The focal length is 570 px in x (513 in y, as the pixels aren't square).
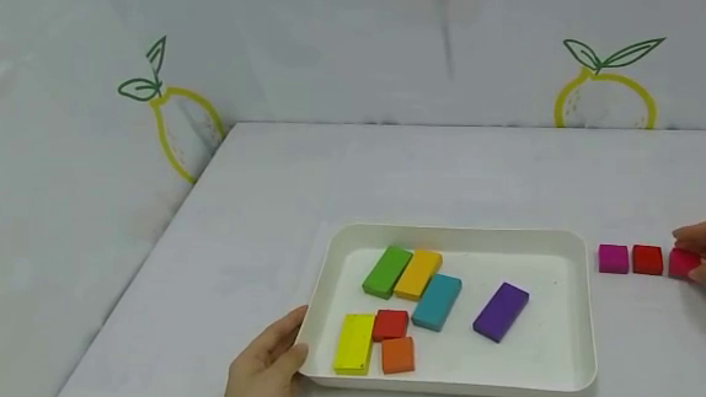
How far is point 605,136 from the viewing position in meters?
0.71

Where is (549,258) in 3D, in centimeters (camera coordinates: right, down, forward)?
(20.9, 7.3, 59.7)

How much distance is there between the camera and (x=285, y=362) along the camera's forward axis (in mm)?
517

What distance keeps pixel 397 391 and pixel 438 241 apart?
0.18 meters

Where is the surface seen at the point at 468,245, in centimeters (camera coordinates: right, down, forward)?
(12.7, 5.8, 62.6)

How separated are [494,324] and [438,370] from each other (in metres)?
0.07

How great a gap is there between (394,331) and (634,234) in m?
0.28

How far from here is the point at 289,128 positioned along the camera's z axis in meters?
0.83

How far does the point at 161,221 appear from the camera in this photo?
74.2 cm

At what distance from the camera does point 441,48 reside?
0.67 m

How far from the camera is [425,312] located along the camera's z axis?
578 mm

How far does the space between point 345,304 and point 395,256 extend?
0.254 ft

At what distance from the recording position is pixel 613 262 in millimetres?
576

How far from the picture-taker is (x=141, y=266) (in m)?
0.72

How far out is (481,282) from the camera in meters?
0.59

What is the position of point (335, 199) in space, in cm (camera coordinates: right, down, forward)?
(-1.9, 0.0, 72.7)
